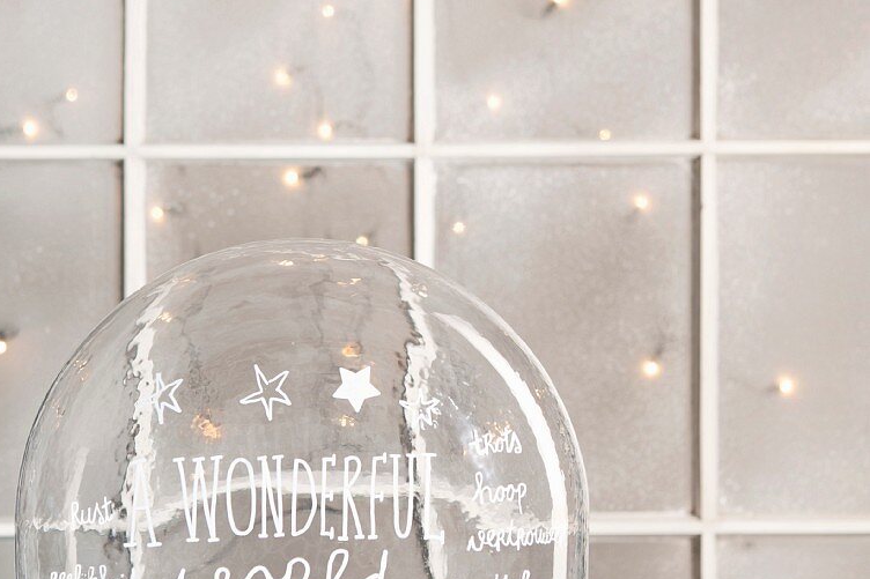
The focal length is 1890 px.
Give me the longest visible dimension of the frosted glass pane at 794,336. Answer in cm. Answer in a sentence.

In real life, the frosted glass pane at 794,336 is about 19.3 cm long.

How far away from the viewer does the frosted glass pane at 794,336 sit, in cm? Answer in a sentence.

From the look of it, the frosted glass pane at 794,336 is 102.9 cm from the camera.

